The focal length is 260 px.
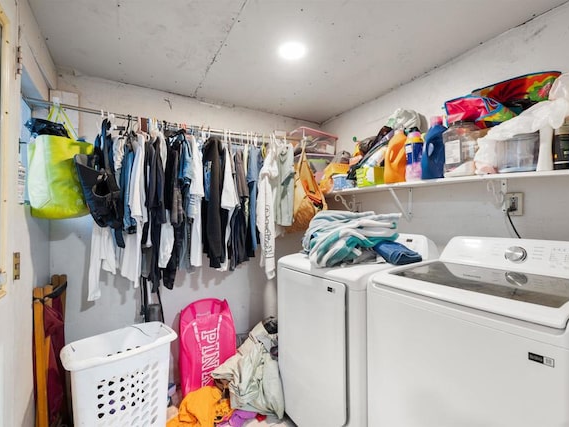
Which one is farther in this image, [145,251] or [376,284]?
[145,251]

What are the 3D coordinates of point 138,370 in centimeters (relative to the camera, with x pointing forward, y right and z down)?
(141, -79, 85)

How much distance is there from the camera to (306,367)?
1.44 metres

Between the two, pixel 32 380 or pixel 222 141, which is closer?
pixel 32 380

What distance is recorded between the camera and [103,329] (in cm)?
188

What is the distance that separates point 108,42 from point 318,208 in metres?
1.74

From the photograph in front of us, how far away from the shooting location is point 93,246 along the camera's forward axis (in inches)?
63.5

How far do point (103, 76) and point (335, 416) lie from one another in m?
2.56

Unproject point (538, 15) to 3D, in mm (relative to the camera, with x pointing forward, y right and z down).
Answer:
(1327, 1301, -1014)

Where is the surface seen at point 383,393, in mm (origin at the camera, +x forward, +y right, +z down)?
(1067, 406, 738)

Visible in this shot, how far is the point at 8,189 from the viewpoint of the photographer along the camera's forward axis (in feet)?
3.27

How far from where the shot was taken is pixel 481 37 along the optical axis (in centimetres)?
150

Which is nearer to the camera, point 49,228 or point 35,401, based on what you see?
point 35,401

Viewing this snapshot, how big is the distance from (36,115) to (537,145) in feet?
9.00

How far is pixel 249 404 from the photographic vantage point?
1702mm

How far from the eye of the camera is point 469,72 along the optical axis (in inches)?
63.8

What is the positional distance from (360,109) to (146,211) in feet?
6.52

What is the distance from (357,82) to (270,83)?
0.67m

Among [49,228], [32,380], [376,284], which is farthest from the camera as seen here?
[49,228]

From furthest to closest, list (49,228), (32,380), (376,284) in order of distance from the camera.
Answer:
(49,228)
(32,380)
(376,284)

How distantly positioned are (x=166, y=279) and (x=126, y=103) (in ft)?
4.41

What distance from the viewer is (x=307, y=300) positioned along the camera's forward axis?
4.63 ft

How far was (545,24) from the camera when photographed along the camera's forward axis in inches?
51.8
